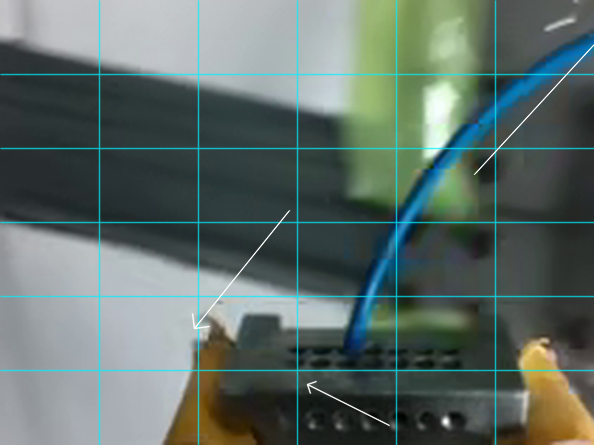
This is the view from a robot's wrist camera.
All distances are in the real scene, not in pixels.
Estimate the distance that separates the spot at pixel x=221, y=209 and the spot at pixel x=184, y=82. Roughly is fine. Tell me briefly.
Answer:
Best guess: 6 centimetres.
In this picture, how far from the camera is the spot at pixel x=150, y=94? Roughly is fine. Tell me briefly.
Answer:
Maybe 40 centimetres.
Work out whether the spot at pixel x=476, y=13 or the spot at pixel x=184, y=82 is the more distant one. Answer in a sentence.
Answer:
That's the spot at pixel x=184, y=82.
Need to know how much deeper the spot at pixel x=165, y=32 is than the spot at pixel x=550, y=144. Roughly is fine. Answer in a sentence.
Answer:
Depth difference is 8 centimetres.
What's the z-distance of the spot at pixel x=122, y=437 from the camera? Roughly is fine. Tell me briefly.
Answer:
Looks like 46 centimetres.
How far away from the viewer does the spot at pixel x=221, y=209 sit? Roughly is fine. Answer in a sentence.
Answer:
The camera is 39 centimetres from the spot at pixel x=221, y=209.
